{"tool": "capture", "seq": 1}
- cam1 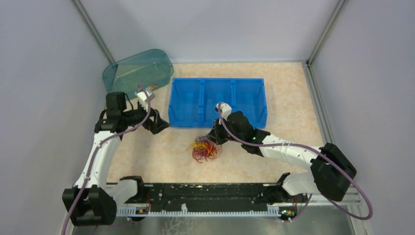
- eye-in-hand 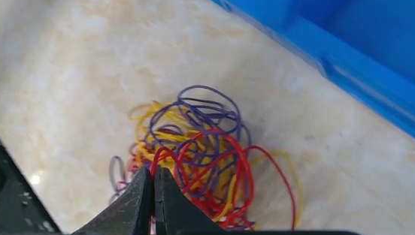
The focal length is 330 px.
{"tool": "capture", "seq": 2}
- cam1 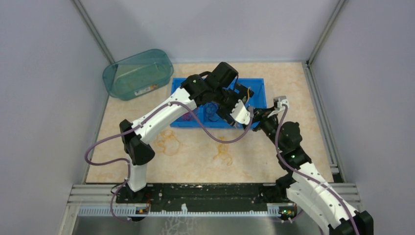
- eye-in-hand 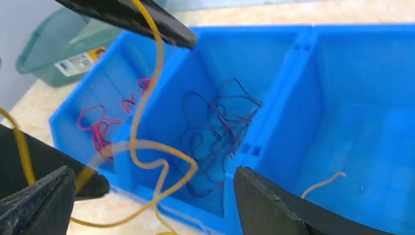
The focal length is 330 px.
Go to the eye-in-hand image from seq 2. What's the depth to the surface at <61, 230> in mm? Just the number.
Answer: 119
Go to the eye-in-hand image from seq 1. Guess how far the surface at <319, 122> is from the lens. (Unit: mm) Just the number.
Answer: 236
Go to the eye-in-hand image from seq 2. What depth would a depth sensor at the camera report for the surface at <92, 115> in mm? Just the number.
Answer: 494
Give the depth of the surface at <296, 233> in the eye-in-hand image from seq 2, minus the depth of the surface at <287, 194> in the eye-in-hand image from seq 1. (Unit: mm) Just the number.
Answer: -150
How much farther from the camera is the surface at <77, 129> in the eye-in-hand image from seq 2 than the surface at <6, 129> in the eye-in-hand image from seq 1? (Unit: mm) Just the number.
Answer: 114
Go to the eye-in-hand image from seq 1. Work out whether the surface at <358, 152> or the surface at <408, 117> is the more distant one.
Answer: surface at <358, 152>
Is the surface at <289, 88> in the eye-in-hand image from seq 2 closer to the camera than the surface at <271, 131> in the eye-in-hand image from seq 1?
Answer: no
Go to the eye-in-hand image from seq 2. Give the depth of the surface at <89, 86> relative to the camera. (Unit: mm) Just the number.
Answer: 482
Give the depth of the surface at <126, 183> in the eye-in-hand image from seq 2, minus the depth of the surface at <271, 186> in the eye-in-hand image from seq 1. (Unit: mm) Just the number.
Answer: 137
